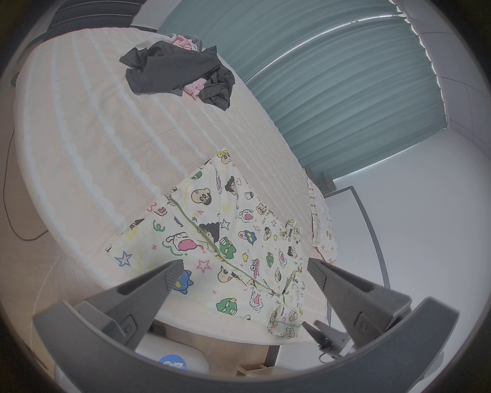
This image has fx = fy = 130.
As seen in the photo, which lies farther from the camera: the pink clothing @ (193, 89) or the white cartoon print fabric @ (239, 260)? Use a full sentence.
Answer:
Of the pink clothing @ (193, 89) and the white cartoon print fabric @ (239, 260), the one farther from the camera is the pink clothing.
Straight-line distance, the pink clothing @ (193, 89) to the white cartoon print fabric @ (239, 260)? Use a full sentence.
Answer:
A straight line from the pink clothing @ (193, 89) to the white cartoon print fabric @ (239, 260) would be 52.6 centimeters long.
